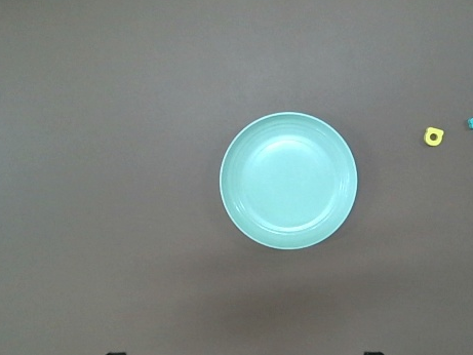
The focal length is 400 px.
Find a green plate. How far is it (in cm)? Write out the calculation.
Location: (287, 181)
Endpoints: (220, 180), (356, 180)
Apparent span = 356 - 220 = 136 px
Actual span ≈ 19.6 cm
Depth = focal length * actual span / apparent span = 400 * 19.6 / 136 = 57.6 cm
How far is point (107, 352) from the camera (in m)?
0.642
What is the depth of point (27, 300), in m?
0.632
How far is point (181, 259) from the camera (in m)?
0.617
